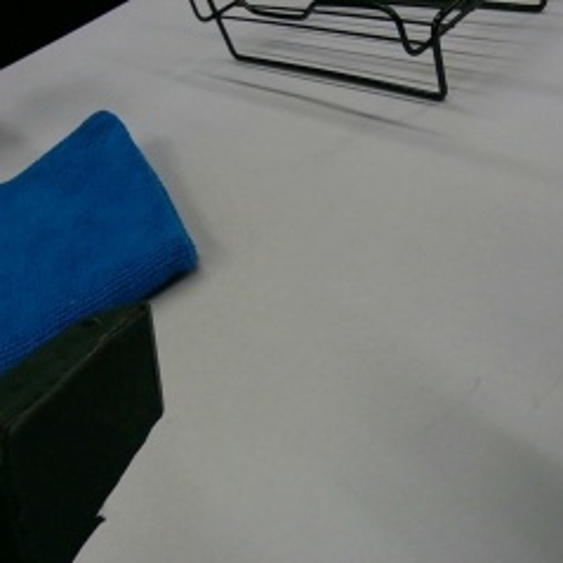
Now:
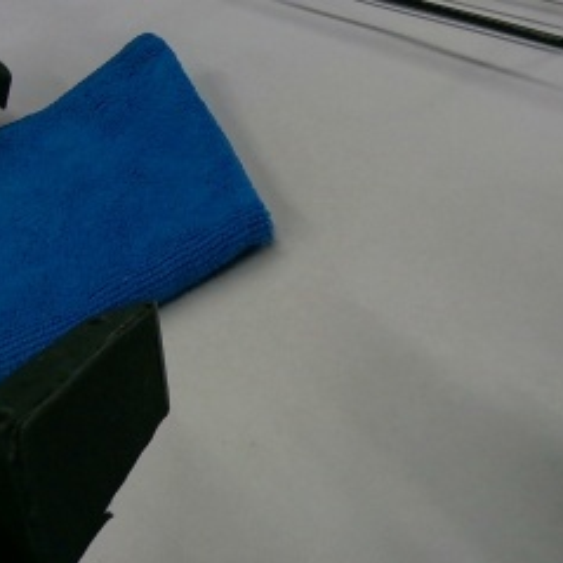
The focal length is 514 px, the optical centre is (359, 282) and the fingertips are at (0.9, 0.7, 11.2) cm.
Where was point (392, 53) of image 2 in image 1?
[303, 113]
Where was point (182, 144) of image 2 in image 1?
[127, 196]
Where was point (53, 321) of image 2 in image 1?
[11, 340]
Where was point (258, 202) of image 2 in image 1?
[183, 236]
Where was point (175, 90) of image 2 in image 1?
[124, 154]
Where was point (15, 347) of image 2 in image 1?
out of view
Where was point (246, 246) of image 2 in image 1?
[173, 271]
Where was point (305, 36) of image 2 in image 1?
[236, 105]
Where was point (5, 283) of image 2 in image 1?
out of view
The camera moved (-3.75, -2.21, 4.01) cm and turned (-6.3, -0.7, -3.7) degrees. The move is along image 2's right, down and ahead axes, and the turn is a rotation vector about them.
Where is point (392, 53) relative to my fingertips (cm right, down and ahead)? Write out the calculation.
In image 1: (303, 113)
Lens distortion: small
Without the rotation = (303, 113) rotated by (6.3, 0.7, 3.7) degrees = (320, 45)
Disparity in x = 320 - 392 = -72 px
Pixels from centre = 320 - 359 = -39 px
Depth = (focal length × move right - pixels from centre × move ahead) / disparity = (514 × (-3.75) - (-39) × 4.01) / (-72) = (-1927.5 - (-156.39)) / (-72) = -1771.11 / (-72) = 24.6 cm
Right of the camera = (x - centre x) × depth / focal length = (392 - 359) × 24.6 / 514 = 1.6 cm
Down from the camera = (y - centre y) × depth / focal length = (53 - 282) × 24.6 / 514 = -11.0 cm
Offset = (right, down, depth) - fingertips = (1.6, -11.0, 24.6) - (0.9, 0.7, 11.2) = (0.7, -11.7, 13.4) cm
Between the fingers? no
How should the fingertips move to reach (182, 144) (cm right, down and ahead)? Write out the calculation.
In image 1: (127, 196)
Lens distortion: small
Without the rotation = (127, 196) rotated by (6.3, 0.7, 3.7) degrees = (136, 122)
Disparity in x = 136 - 182 = -46 px
Pixels from centre = 136 - 359 = -223 px
Depth = (focal length × move right - pixels from centre × move ahead) / disparity = (514 × (-3.75) - (-223) × 4.01) / (-46) = (-1927.5 - (-894.23)) / (-46) = -1033.27 / (-46) = 22.5 cm
Right of the camera = (x - centre x) × depth / focal length = (182 - 359) × 22.5 / 514 = -7.7 cm
Down from the camera = (y - centre y) × depth / focal length = (144 - 282) × 22.5 / 514 = -6.0 cm
Offset = (right, down, depth) - fingertips = (-7.7, -6.0, 22.5) - (0.9, 0.7, 11.2) = (-8.6, -6.7, 11.3) cm
Between the fingers? no
